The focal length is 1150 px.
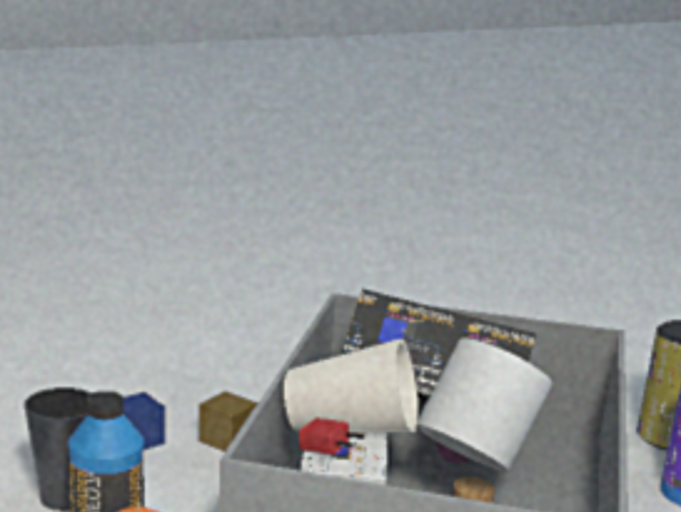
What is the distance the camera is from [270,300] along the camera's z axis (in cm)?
154.7

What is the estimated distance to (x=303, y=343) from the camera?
43.24 inches

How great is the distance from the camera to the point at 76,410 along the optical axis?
3.353ft

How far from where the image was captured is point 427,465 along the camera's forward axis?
1.126m

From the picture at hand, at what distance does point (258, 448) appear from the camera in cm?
96.2

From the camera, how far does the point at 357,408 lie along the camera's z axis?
3.225 ft
